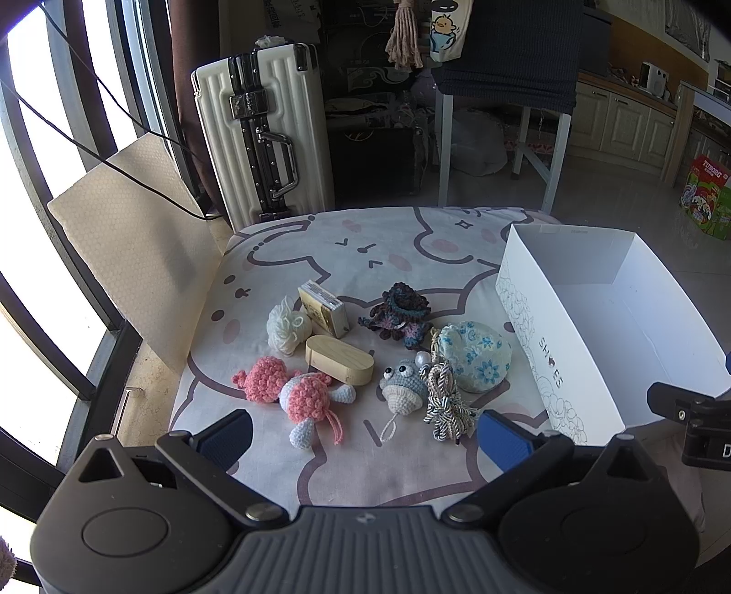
1. If a cloth were dragged sideways across the view toward the right, which would be the final one it met, the grey crochet frog or the white pompom?
the grey crochet frog
2. Suppose the beige padded board at (132,237) gets bumped leftward in the photo. Does that move it toward the centre?
no
